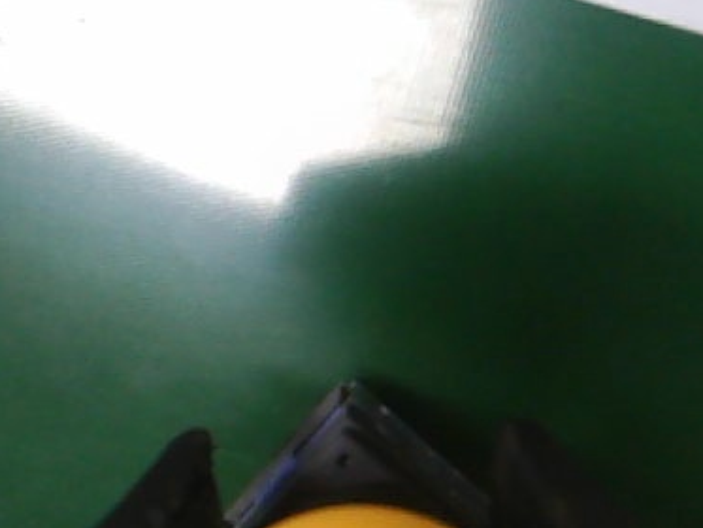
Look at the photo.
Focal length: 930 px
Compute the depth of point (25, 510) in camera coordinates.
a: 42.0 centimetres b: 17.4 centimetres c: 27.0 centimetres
b: 17.4 centimetres
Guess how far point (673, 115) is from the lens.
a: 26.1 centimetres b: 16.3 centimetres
b: 16.3 centimetres
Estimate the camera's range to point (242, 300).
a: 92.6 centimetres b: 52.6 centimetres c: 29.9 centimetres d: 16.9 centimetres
d: 16.9 centimetres
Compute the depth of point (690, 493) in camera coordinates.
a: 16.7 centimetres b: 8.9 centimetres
a: 16.7 centimetres
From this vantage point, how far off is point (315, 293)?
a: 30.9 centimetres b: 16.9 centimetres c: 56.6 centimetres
b: 16.9 centimetres
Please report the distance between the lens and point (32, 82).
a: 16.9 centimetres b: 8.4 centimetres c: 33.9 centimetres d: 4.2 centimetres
a: 16.9 centimetres
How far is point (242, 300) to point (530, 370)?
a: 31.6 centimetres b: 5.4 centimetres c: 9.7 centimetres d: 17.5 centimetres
b: 5.4 centimetres
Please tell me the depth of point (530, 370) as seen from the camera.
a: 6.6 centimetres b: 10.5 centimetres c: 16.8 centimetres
c: 16.8 centimetres
